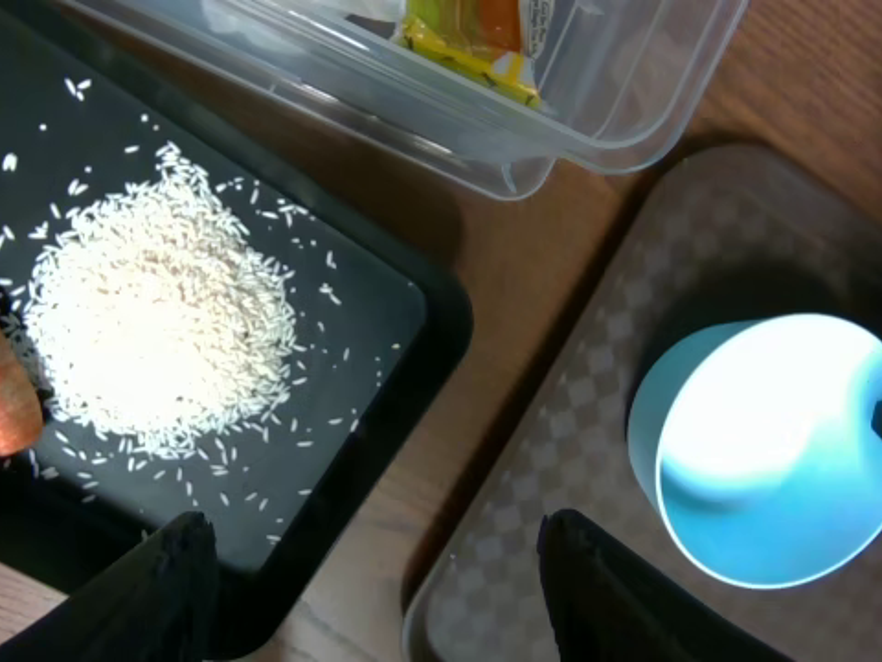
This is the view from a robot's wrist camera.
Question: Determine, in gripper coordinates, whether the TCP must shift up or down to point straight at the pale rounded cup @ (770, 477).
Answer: down

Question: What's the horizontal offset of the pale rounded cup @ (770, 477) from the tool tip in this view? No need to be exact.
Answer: right 196 mm

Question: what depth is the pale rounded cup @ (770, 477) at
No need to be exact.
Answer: 292 mm

